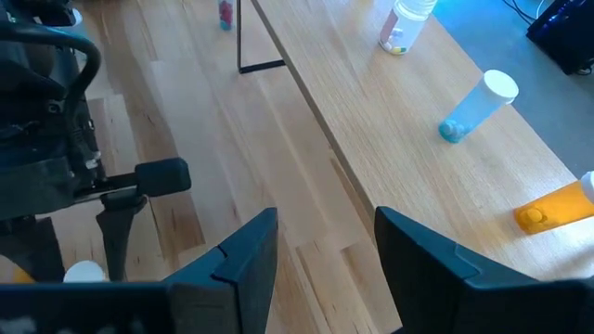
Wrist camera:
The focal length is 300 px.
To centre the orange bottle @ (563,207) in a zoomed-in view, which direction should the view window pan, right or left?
right

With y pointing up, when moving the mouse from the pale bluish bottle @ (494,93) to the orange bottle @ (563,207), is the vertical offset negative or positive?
negative

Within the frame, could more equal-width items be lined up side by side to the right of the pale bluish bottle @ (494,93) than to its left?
no

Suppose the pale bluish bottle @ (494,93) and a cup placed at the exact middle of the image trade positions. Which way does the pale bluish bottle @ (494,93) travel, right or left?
left

